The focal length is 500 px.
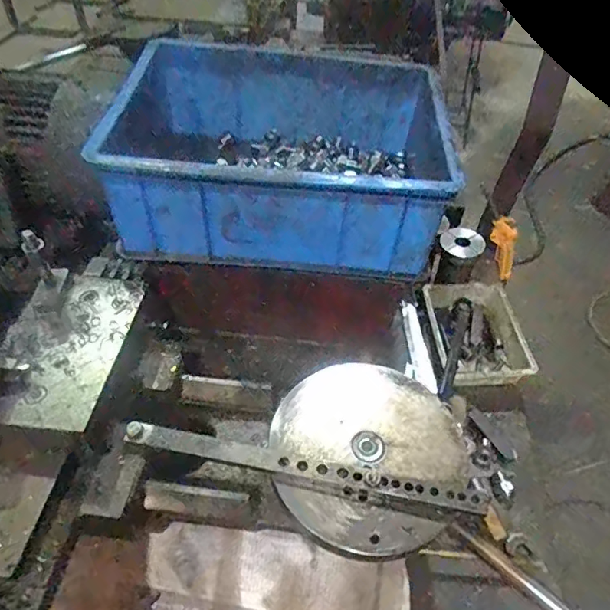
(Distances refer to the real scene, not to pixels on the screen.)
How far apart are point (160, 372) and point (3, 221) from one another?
376mm

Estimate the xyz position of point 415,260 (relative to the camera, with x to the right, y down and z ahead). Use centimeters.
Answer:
(13.7, -5.5, 62.0)

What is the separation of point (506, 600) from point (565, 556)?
35.50 inches

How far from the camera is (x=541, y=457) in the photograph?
4.916ft

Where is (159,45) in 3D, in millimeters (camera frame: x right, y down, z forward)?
(-203, -363, 699)

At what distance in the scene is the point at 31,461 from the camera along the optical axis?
450 millimetres

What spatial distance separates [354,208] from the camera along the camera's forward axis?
549 mm

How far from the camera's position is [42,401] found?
45.0cm

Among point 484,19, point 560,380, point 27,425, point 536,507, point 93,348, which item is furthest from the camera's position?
point 560,380

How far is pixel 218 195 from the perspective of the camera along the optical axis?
1.819 ft

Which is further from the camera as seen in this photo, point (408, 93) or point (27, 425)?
point (408, 93)

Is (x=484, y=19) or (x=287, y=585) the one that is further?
(x=484, y=19)

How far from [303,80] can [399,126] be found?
0.534 ft

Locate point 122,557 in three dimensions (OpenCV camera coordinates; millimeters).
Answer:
(-192, 266, 526)

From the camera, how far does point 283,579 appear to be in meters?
0.510

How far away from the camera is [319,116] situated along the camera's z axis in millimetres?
787

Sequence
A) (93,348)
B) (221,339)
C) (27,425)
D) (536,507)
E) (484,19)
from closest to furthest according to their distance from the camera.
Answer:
(27,425), (93,348), (221,339), (484,19), (536,507)

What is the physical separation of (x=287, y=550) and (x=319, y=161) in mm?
511

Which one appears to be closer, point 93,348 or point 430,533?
point 430,533

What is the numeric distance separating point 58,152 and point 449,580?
0.757 meters

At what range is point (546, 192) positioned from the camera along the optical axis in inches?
93.79

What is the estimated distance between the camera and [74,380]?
1.532 feet

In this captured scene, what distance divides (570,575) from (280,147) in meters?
1.244
